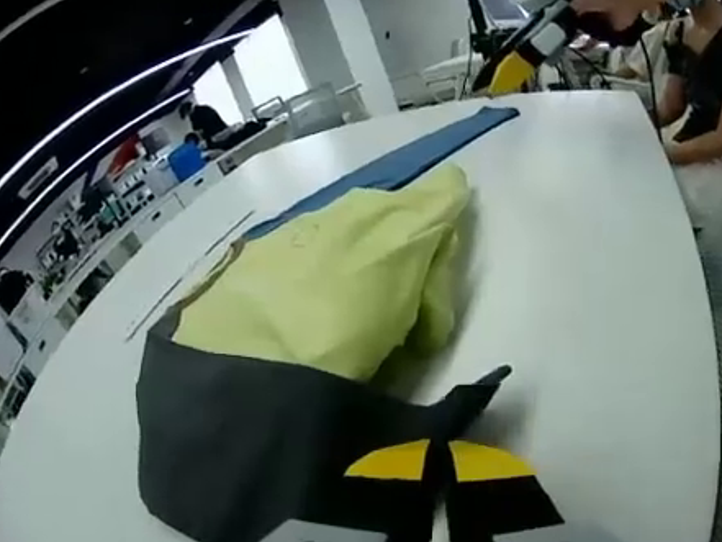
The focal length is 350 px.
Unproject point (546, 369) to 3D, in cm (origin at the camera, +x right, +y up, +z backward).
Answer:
(8.4, -4.5, -13.8)

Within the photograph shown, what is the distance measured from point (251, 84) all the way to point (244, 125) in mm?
3411

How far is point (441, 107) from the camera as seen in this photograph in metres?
0.676

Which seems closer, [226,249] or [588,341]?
[588,341]

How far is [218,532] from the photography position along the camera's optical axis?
130mm

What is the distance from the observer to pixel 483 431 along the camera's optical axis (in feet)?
0.424

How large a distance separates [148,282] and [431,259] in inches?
22.56

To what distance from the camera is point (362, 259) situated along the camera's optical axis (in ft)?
0.761

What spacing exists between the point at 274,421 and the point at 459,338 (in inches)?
4.18

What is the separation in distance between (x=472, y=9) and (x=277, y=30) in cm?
511.9

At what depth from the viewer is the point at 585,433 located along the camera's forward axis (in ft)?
0.347

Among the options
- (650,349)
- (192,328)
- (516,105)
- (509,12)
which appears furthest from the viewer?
(509,12)

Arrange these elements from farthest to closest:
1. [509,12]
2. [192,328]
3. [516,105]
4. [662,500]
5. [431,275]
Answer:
[509,12] > [516,105] > [192,328] > [431,275] > [662,500]

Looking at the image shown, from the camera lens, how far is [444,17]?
3.676 meters

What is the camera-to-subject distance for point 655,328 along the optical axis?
12.1 cm

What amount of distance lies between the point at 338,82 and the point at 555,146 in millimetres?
4321

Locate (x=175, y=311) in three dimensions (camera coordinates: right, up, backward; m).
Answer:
(-0.220, -0.042, -0.361)

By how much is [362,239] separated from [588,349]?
176 mm

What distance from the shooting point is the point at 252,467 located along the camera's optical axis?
0.145 m

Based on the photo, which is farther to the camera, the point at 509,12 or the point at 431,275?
the point at 509,12

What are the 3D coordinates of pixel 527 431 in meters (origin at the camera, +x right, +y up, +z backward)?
(0.067, -0.067, -0.120)

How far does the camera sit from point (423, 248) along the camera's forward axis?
183 millimetres

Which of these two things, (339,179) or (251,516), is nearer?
(251,516)
